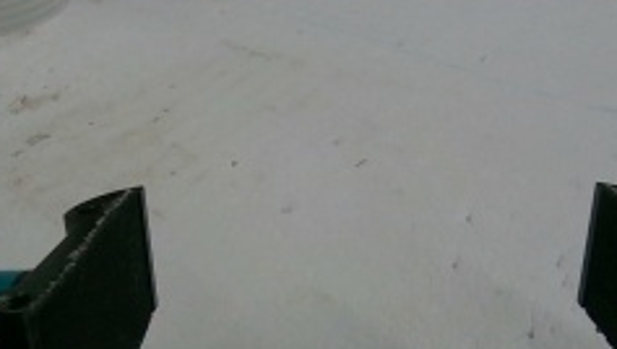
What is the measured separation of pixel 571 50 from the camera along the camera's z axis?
24.6 cm

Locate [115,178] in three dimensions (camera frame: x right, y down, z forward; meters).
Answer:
(-0.067, 0.001, 0.198)

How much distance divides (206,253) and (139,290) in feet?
0.249

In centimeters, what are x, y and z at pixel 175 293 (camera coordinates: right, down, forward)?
(-3.7, 3.3, 15.7)

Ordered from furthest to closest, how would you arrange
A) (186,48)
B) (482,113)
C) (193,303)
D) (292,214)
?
(186,48) > (482,113) > (292,214) > (193,303)

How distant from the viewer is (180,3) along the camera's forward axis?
31.3 centimetres

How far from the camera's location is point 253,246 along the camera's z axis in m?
0.169

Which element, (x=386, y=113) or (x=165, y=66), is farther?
(x=165, y=66)

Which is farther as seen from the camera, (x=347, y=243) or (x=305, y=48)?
(x=305, y=48)

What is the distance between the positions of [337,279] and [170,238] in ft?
0.177

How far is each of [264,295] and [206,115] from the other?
95 millimetres

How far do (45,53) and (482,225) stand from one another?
8.84 inches

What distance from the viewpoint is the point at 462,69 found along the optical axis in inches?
9.48

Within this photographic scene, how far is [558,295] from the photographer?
14.8 centimetres

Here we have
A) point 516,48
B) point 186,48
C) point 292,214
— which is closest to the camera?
point 292,214

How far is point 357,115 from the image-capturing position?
219 mm

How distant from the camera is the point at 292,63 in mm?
253

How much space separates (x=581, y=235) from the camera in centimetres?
16.3

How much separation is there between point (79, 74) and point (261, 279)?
0.509 feet

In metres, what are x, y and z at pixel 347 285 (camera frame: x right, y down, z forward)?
(0.011, 0.031, 0.155)

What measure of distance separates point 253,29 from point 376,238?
152mm

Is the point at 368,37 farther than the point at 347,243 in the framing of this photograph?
Yes

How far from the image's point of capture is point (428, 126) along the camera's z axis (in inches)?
8.30
